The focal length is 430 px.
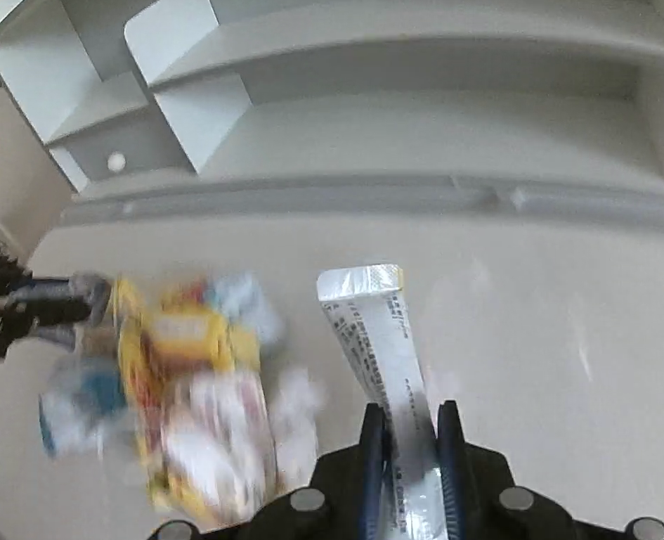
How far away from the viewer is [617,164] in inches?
11.74

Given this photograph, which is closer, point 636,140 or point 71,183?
point 636,140

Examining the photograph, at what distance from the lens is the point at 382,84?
453 mm

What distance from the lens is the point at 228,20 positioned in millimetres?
433

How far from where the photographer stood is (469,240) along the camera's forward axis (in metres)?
0.293

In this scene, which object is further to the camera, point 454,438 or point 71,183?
point 71,183

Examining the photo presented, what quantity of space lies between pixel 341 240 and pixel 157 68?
0.896 ft

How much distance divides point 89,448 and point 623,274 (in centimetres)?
41.5

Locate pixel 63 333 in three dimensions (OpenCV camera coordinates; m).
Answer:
(-0.194, 0.038, 0.261)

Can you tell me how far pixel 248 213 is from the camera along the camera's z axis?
38.6 cm

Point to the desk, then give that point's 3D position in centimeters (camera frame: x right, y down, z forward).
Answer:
(584, 381), at (14.1, 6.2, 20.6)

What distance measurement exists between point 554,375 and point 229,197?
1.072 ft

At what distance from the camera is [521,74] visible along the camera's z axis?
1.267ft

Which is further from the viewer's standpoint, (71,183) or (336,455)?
(71,183)

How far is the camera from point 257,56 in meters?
0.326

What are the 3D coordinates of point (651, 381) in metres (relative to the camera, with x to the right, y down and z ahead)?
(0.181, 0.061, 0.190)

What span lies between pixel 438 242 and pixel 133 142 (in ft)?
1.255

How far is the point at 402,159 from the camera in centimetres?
36.8

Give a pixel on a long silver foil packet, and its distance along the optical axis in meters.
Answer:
[381, 339], 0.117 meters
